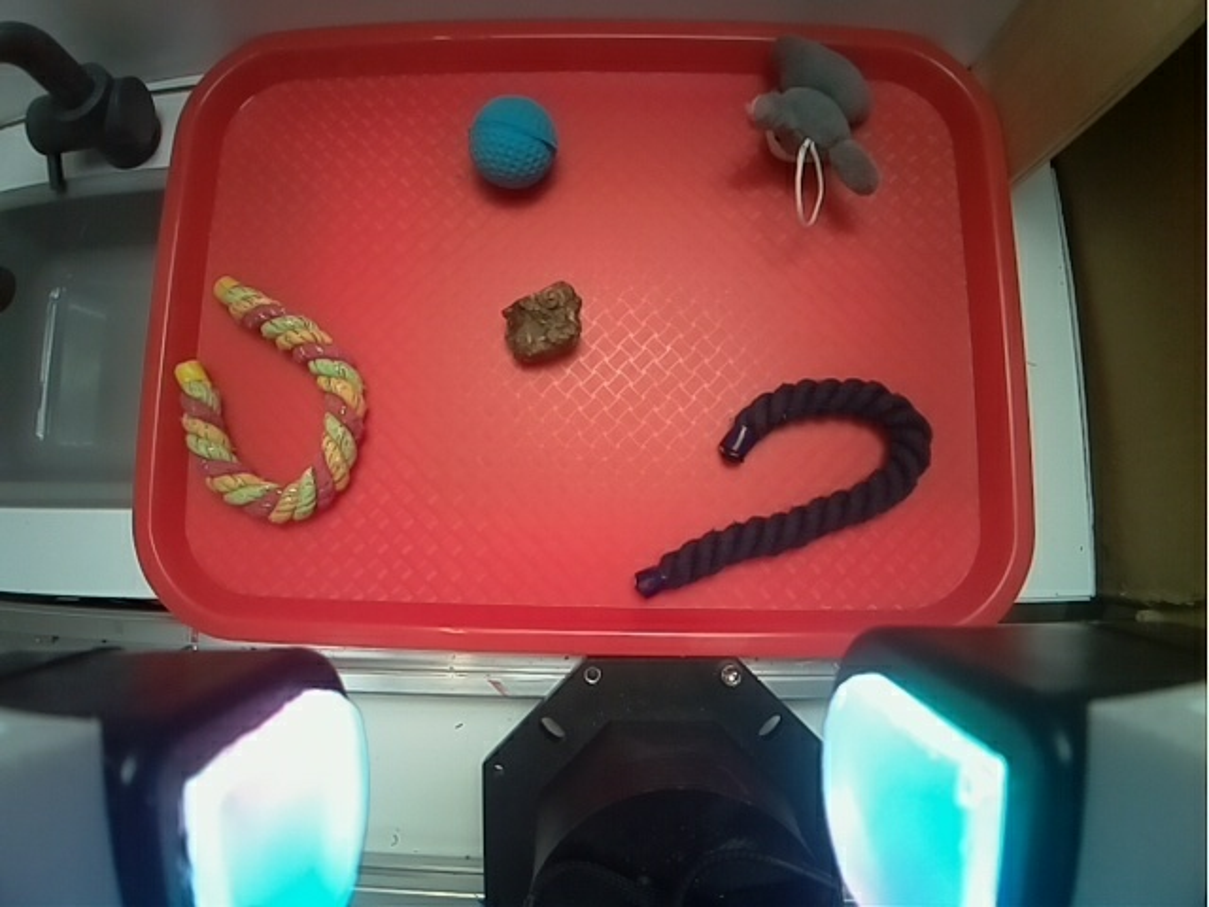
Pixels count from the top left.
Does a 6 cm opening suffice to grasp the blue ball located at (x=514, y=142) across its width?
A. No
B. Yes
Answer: B.
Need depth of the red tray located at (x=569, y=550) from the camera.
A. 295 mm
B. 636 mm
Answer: A.
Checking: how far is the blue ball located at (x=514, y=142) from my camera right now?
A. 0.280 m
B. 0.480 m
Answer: A.
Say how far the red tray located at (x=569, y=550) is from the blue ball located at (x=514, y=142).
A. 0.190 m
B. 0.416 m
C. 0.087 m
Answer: A.
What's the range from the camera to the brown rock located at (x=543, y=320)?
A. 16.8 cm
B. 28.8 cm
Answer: B.
